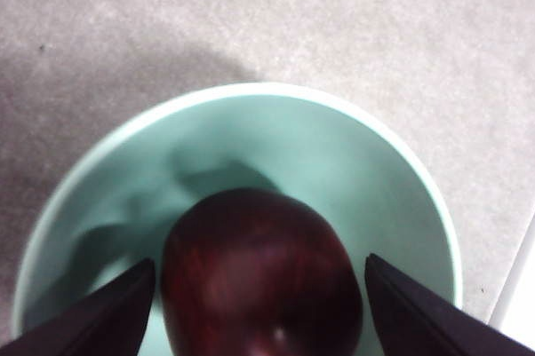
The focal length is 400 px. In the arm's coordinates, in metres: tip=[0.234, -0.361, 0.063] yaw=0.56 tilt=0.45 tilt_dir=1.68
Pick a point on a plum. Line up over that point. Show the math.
Plum: pixel (259, 290)
Where the gripper would land: (265, 267)
Gap right in the image ≈ -0.008 m
Gap up in the image ≈ 0.001 m
Image right, in the arm's axes = (cos(yaw), sin(yaw)) = (cos(0.56), sin(0.56)) = (0.847, 0.531)
Image up, in the arm's axes = (-sin(yaw), cos(yaw)) = (-0.531, 0.847)
Move = gap right × image right + gap up × image up = -0.008 × (0.847, 0.531) + 0.001 × (-0.531, 0.847) = (-0.007, -0.003) m
Target = tip + move = (0.234, -0.361) + (-0.007, -0.003) = (0.227, -0.364) m
Length of the move = √((-0.007)² + (-0.003)²) = 0.008 m
Lined up before the move (within 0.02 m)? 0.008 < 0.02, so yes
